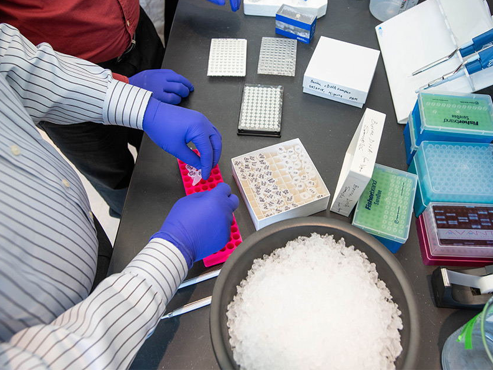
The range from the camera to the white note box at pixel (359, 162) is 22.1 inches.
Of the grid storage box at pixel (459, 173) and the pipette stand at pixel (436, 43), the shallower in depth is the grid storage box.
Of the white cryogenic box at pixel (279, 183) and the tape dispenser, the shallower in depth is the tape dispenser.
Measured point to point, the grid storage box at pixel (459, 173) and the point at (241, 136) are 13.8 inches apart.
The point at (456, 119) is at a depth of 25.4 inches.
